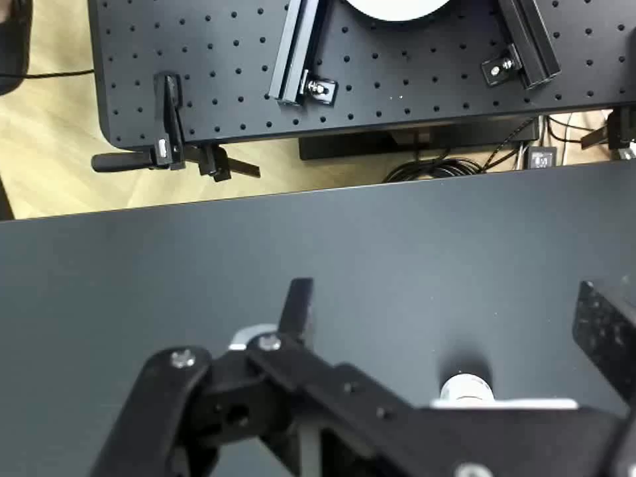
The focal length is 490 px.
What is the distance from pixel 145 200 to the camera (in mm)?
1416

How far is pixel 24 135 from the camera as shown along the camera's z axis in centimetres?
149.5

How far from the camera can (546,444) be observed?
3.26 inches

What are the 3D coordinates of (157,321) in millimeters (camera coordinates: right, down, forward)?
(-188, 98, 591)

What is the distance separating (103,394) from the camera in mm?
616

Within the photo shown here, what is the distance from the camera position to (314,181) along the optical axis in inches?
50.67

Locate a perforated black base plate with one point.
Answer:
(382, 86)

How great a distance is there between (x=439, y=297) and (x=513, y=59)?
9.94 inches

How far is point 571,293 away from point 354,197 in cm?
24.8

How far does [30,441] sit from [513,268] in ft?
2.061

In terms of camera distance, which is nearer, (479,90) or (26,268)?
(479,90)

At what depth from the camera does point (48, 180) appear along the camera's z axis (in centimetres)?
149.1

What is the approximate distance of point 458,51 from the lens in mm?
485

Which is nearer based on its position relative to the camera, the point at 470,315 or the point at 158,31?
the point at 470,315

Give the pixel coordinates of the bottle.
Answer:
[467, 386]

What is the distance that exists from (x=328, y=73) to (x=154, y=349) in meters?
0.377

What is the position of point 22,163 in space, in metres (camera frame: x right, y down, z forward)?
(-0.862, -0.218, 1.505)

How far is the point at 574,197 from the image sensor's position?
1.556ft

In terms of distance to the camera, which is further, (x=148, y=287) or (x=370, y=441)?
(x=148, y=287)
